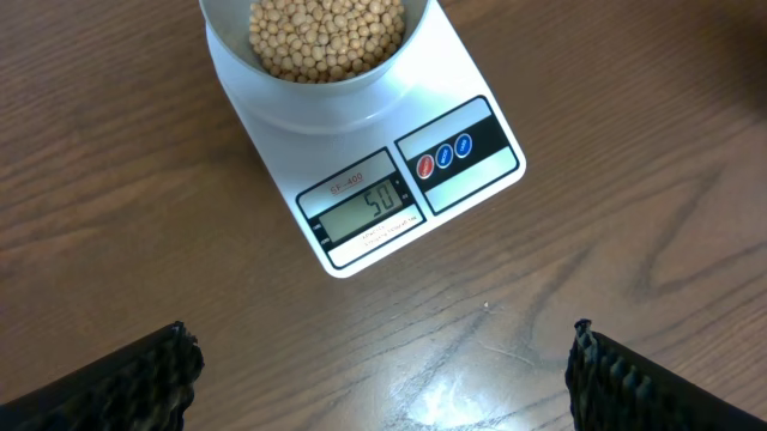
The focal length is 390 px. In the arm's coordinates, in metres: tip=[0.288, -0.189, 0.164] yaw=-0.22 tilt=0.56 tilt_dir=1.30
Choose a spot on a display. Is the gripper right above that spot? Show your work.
Display: pixel (376, 202)
Where the gripper would land: (376, 293)
Offset right in the picture ≈ -0.001 m
Offset up in the picture ≈ 0.059 m
Picture right, in the arm's axes = (cos(yaw), sin(yaw)) = (cos(-0.22), sin(-0.22)) = (0.976, -0.218)
Picture up, in the arm's axes = (-sin(yaw), cos(yaw)) = (0.218, 0.976)
Move = offset right × picture right + offset up × picture up = -0.001 × (0.976, -0.218) + 0.059 × (0.218, 0.976) = (0.012, 0.058) m
Goal = tip + move = (0.288, -0.189) + (0.012, 0.058) = (0.300, -0.131) m
Distance to move = √(0.012² + 0.058²) = 0.059 m
Lined up (within 0.02 m)? 0.059 ≥ 0.02, so no
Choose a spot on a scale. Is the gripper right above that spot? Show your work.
Scale: pixel (387, 151)
Where the gripper would land: (376, 293)
Offset right in the picture ≈ 0.006 m
Offset up in the picture ≈ 0.092 m
Picture right, in the arm's axes = (cos(yaw), sin(yaw)) = (cos(-0.22), sin(-0.22)) = (0.976, -0.218)
Picture up, in the arm's axes = (-sin(yaw), cos(yaw)) = (0.218, 0.976)
Move = offset right × picture right + offset up × picture up = 0.006 × (0.976, -0.218) + 0.092 × (0.218, 0.976) = (0.026, 0.088) m
Goal = tip + move = (0.288, -0.189) + (0.026, 0.088) = (0.314, -0.101) m
Distance to move = √(0.026² + 0.088²) = 0.092 m
Lined up (within 0.02 m)? 0.092 ≥ 0.02, so no
